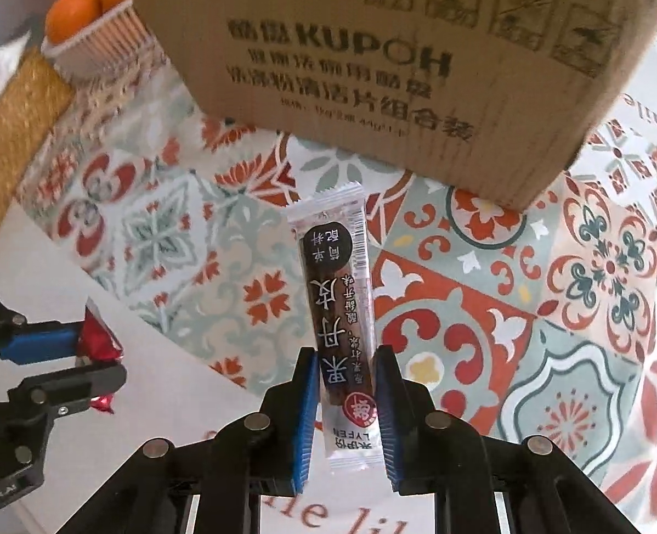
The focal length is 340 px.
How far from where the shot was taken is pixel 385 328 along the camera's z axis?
0.170 meters

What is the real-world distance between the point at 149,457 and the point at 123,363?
15.5 centimetres

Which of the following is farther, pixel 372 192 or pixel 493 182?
pixel 372 192

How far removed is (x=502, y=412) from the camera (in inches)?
5.79

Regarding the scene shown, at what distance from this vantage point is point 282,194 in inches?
7.92

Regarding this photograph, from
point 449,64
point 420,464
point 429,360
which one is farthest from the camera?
point 429,360

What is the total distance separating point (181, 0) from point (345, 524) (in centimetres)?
27.8

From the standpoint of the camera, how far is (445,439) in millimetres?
69

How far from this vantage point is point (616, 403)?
0.435ft

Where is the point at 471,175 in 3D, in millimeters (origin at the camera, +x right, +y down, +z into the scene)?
(74, -48, 160)

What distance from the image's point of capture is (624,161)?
0.172 meters

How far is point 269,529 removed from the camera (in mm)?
146

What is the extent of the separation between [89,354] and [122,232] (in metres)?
0.112

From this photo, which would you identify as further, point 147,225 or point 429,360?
point 147,225

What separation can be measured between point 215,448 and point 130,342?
0.160 metres

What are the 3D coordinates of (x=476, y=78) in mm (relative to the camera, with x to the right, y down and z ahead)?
(53, -69, 101)

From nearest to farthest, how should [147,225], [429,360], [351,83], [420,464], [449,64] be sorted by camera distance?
[420,464]
[449,64]
[351,83]
[429,360]
[147,225]

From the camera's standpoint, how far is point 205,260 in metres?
0.196

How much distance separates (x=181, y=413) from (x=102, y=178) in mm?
205

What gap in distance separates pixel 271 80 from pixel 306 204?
0.090 m

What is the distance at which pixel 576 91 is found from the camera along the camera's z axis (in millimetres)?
79

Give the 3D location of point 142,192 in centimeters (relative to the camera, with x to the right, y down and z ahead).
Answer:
(-14.0, -5.5, 22.1)

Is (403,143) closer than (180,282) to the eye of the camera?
Yes
